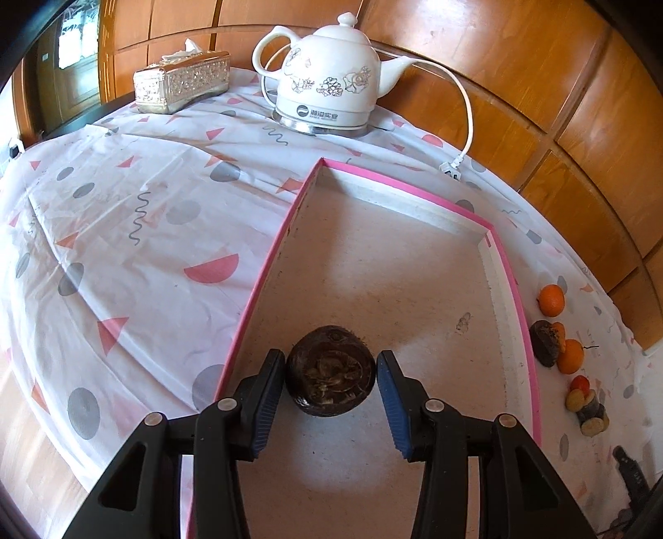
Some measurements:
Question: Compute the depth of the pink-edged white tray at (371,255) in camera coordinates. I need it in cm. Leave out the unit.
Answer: 18.8

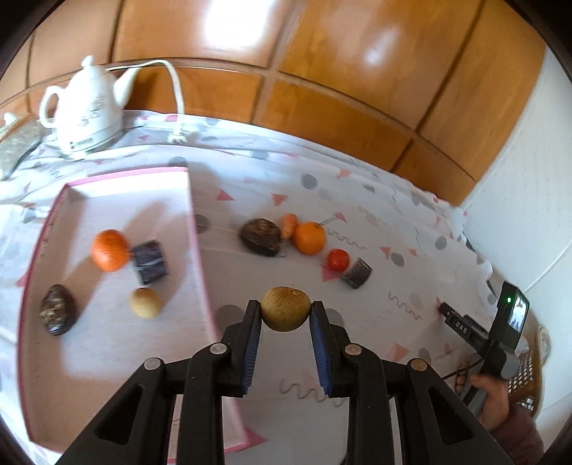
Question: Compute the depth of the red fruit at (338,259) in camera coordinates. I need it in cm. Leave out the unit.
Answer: 25.7

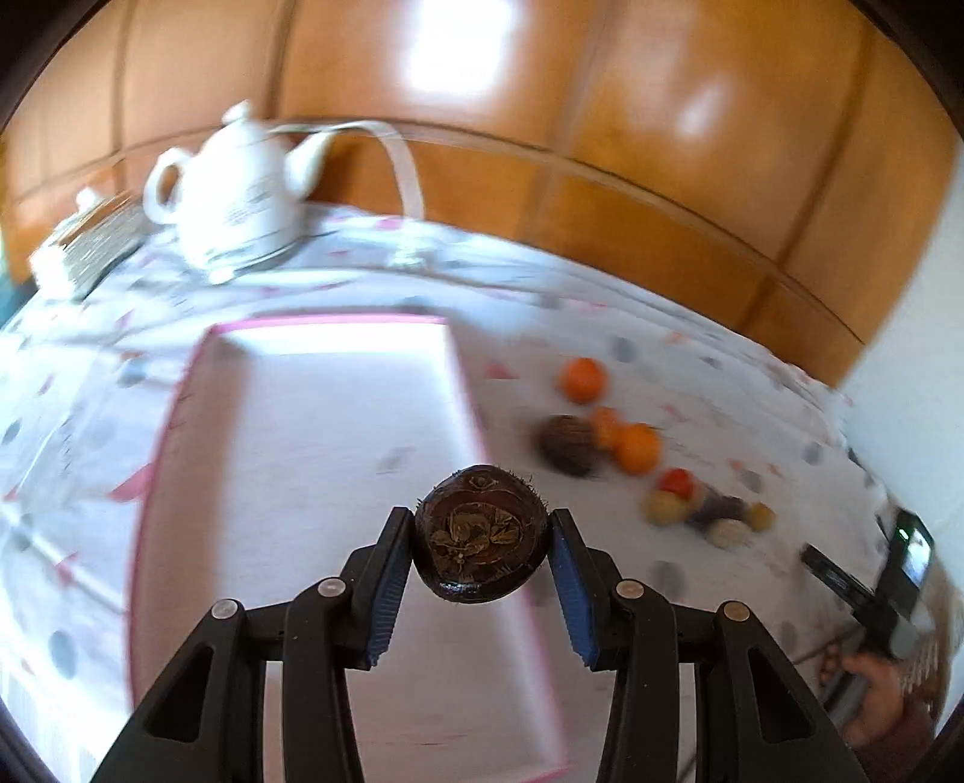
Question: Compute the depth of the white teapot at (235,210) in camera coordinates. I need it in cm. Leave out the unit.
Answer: 26.7

